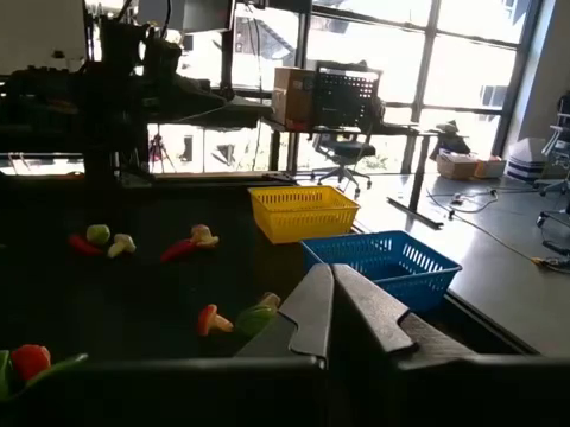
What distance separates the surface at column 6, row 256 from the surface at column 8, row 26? 229.2cm
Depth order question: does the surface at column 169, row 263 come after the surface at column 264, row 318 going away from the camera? yes
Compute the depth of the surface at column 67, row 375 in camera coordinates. Estimated at 3.6cm.
